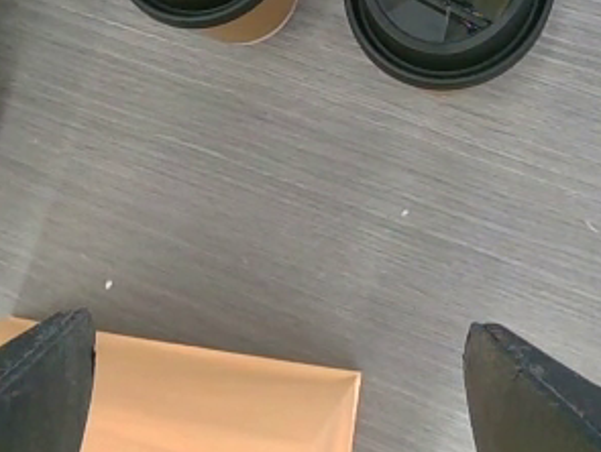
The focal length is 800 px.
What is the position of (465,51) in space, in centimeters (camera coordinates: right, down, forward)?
(6.8, -7.2, 33.1)

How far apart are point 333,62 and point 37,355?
13.71 inches

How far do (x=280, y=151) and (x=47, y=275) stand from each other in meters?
0.155

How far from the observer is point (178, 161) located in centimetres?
45.5

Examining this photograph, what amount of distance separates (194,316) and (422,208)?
14.0cm

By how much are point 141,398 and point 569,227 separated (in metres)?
0.238

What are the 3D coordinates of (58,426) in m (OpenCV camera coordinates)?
(-0.039, 0.032, 0.126)

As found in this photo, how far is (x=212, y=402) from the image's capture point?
12.59 inches

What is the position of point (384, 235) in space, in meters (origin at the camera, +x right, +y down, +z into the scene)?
(0.045, 0.005, 0.433)

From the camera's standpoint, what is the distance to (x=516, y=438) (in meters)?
0.116

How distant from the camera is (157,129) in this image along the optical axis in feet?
1.503

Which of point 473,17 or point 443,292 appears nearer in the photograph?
point 473,17

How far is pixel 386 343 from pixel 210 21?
0.625 ft

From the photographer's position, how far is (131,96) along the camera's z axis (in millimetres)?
462

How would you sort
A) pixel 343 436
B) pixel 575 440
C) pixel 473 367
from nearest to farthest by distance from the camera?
1. pixel 575 440
2. pixel 473 367
3. pixel 343 436

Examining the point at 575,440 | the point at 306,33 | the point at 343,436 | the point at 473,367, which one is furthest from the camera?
the point at 306,33

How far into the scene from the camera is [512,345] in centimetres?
12.5

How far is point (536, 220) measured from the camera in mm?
419

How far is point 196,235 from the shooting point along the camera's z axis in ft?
1.480

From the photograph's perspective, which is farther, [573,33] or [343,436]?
[573,33]

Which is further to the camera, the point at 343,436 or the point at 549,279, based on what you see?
the point at 549,279

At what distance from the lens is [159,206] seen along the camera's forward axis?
17.94 inches

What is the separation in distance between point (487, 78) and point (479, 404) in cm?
23.5
